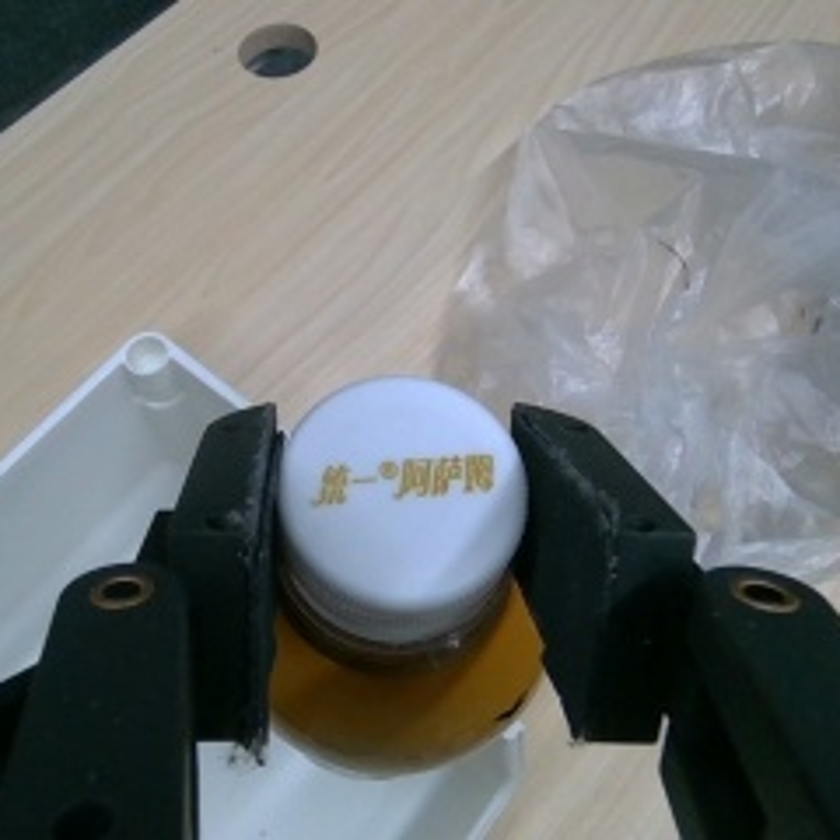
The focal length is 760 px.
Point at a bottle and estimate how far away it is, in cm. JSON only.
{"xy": [407, 638], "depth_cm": 8.6}
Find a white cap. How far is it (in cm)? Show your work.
Pixel: (404, 470)
Edge pixels: (404, 379), (404, 642)
Span in pixels = 642 - 379 = 263 px
Real span: about 3.2 cm
Depth = focal length * real span / span in pixels = 760 * 3.2 / 263 = 9.2 cm
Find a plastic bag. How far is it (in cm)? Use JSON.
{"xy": [764, 285], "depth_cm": 33.4}
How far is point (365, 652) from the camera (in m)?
0.09
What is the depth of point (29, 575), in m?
0.32
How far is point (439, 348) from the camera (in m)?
0.38
